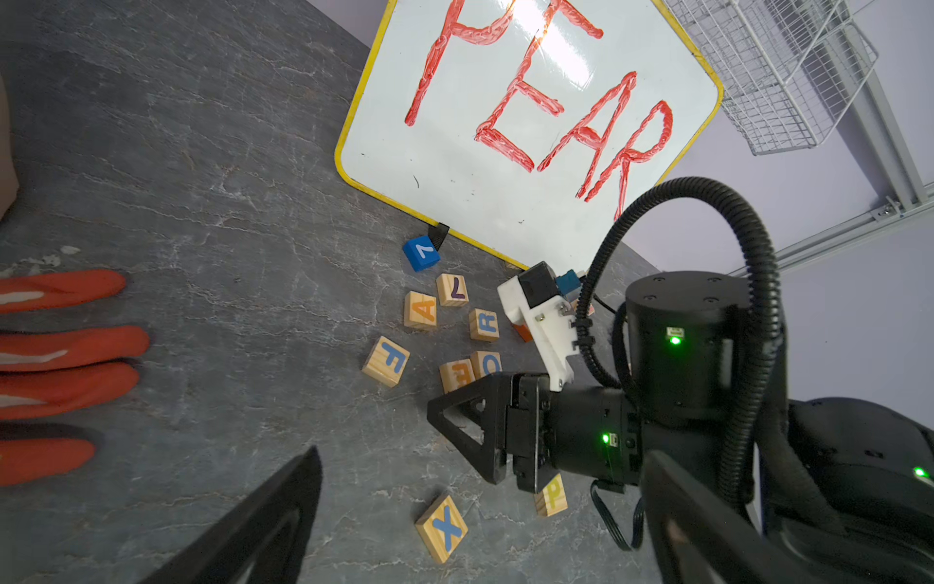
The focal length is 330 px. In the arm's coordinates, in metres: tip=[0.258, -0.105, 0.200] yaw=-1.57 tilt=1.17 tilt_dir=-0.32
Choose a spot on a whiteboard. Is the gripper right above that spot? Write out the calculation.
Whiteboard: at (531, 151)
Spot straight below the gripper: (301, 504)
Offset right in the picture ≈ 0.121 m
Offset up in the picture ≈ 0.306 m
Picture right, in the arm's axes = (cos(yaw), sin(yaw)) = (cos(-1.57), sin(-1.57)) = (0.001, -1.000)
Picture up, in the arm's axes = (-sin(yaw), cos(yaw)) = (1.000, 0.001)
Move = offset right × picture right + offset up × picture up = 0.121 × (0.001, -1.000) + 0.306 × (1.000, 0.001) = (0.306, -0.121) m
Target = tip + move = (0.258, -0.105) + (0.306, -0.121) = (0.564, -0.226) m
Distance to move = √(0.306² + (-0.121)²) = 0.329 m
Lined up (within 0.02 m)? 0.329 ≥ 0.02, so no
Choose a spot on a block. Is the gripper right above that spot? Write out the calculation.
Block: at (420, 310)
Spot straight below the gripper: (301, 504)
Offset right in the picture ≈ 0.064 m
Offset up in the picture ≈ 0.153 m
Picture right, in the arm's axes = (cos(yaw), sin(yaw)) = (cos(-1.57), sin(-1.57)) = (0.001, -1.000)
Picture up, in the arm's axes = (-sin(yaw), cos(yaw)) = (1.000, 0.001)
Move = offset right × picture right + offset up × picture up = 0.064 × (0.001, -1.000) + 0.153 × (1.000, 0.001) = (0.153, -0.064) m
Target = tip + move = (0.258, -0.105) + (0.153, -0.064) = (0.411, -0.169) m
Distance to move = √(0.153² + (-0.064)²) = 0.166 m
Lined up (within 0.02 m)? 0.166 ≥ 0.02, so no
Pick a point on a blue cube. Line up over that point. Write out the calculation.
Blue cube: at (422, 253)
Spot straight below the gripper: (301, 504)
Offset right in the picture ≈ 0.059 m
Offset up in the picture ≈ 0.217 m
Picture right, in the arm's axes = (cos(yaw), sin(yaw)) = (cos(-1.57), sin(-1.57)) = (0.001, -1.000)
Picture up, in the arm's axes = (-sin(yaw), cos(yaw)) = (1.000, 0.001)
Move = offset right × picture right + offset up × picture up = 0.059 × (0.001, -1.000) + 0.217 × (1.000, 0.001) = (0.217, -0.059) m
Target = tip + move = (0.258, -0.105) + (0.217, -0.059) = (0.475, -0.164) m
Distance to move = √(0.217² + (-0.059)²) = 0.225 m
Already lined up (within 0.02 m)? 0.225 ≥ 0.02, so no
